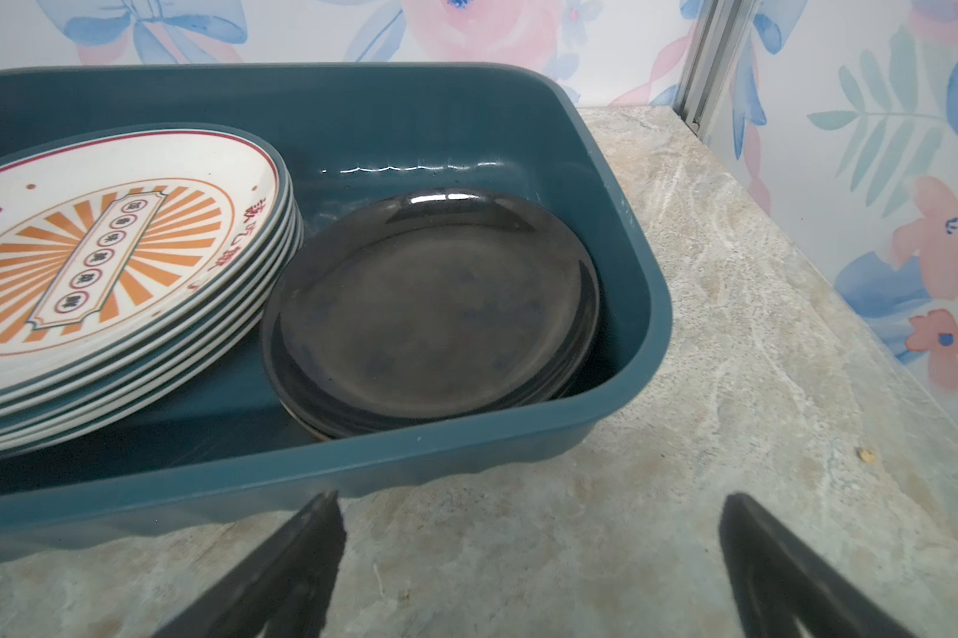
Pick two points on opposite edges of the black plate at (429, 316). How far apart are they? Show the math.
Actual size ≈ 15.4 cm
Opposite edges: (262, 335), (596, 275)
Size in the image = √((596 − 262)² + (335 − 275)²) = 339 px
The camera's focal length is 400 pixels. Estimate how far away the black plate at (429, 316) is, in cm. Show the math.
Depth = focal length × actual size / size in the image = 400 × 15.4 / 339 = 18.2 cm
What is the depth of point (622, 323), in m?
0.17
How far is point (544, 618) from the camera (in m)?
0.15
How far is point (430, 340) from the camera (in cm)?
18.8
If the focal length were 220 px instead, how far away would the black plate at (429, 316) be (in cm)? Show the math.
Depth = focal length × actual size / size in the image = 220 × 15.4 / 339 = 10.0 cm
